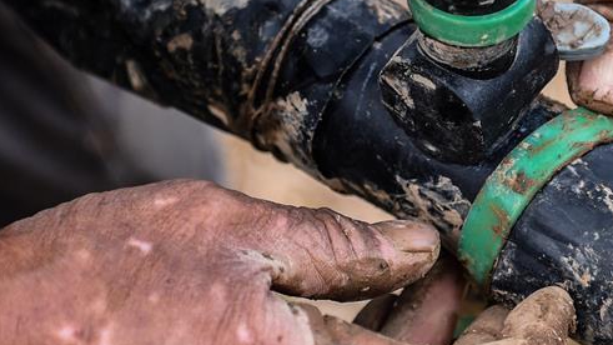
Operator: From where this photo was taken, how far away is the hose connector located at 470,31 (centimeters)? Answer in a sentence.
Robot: The distance from the camera to the hose connector located at 470,31 is 40.5 cm.
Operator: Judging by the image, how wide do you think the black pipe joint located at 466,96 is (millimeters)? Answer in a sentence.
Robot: The physical width of the black pipe joint located at 466,96 comes out to 49 mm.
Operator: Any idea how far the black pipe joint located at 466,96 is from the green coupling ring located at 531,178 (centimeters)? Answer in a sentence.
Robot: The segment joining the black pipe joint located at 466,96 and the green coupling ring located at 531,178 has a length of 3.2 cm.
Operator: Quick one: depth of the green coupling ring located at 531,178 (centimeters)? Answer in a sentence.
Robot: The estimated depth of the green coupling ring located at 531,178 from the camera is 43.2 cm.
